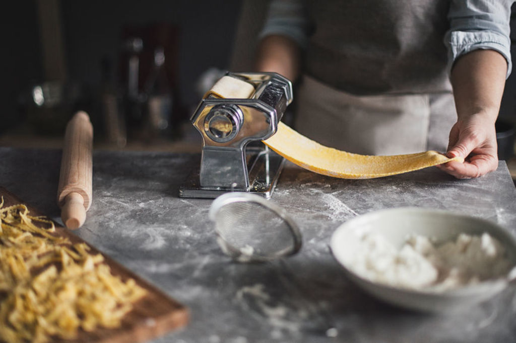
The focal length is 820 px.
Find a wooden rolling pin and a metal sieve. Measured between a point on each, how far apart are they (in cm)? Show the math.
Wooden rolling pin: at (76, 171), depth ≈ 142.3 cm
Metal sieve: at (253, 228), depth ≈ 128.8 cm
Gap across the image ≈ 32.0 cm
Depth gap = 142.3 − 128.8 = 13.5 cm
Total distance = √(gap across the image² + depth gap²) = √(32.0² + 13.5²) = 34.7 cm
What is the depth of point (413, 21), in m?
1.767
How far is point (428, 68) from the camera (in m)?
1.809
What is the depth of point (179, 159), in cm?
165.0
